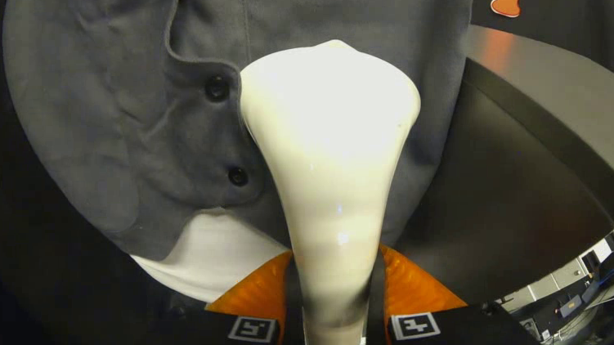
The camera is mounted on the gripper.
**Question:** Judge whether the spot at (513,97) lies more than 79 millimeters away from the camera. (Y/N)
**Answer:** Y.

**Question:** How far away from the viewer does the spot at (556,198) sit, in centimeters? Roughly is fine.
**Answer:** The range from the camera to the spot at (556,198) is 8 centimeters.

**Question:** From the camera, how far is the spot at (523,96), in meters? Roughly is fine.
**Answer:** The spot at (523,96) lies at roughly 0.10 meters from the camera.

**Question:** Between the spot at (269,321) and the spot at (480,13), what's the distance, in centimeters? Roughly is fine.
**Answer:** Measured in 3D, the distance from the spot at (269,321) to the spot at (480,13) is 106 centimeters.

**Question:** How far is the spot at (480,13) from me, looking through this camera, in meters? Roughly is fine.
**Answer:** The camera is separated from the spot at (480,13) by 0.60 meters.

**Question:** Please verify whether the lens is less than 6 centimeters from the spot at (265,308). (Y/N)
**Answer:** N.

